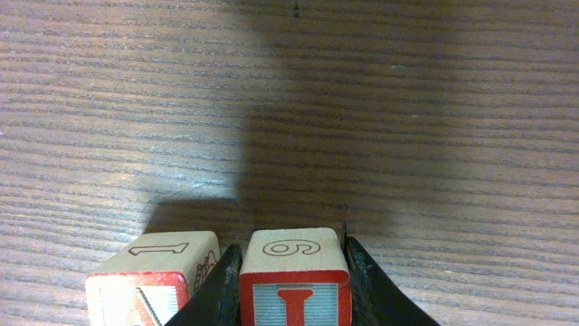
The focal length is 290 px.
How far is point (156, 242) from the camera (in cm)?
10.0
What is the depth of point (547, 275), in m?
0.105
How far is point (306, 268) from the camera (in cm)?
7.7
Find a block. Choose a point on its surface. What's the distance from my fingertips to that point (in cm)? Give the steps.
Where the fingertips would meet: pixel (286, 269), depth ≈ 9.5 cm
Block: pixel (294, 276), depth ≈ 7.6 cm
Forward = object depth − fingertip depth = 7.6 − 9.5 = -1.9 cm
Right of the fingertips ≈ 0.2 cm
Down from the fingertips ≈ -0.5 cm
Straight-line distance = √(forward² + right² + down²) = √((-1.9)² + 0.2² + (-0.5)²) = 2.0 cm
